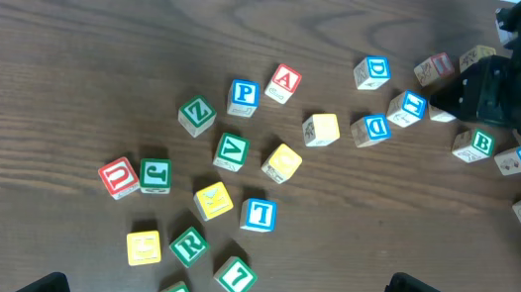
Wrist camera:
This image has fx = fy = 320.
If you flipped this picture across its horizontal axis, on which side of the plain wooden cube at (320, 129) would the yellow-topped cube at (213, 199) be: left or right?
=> left
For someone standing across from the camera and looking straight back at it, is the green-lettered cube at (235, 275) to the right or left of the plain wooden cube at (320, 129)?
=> right
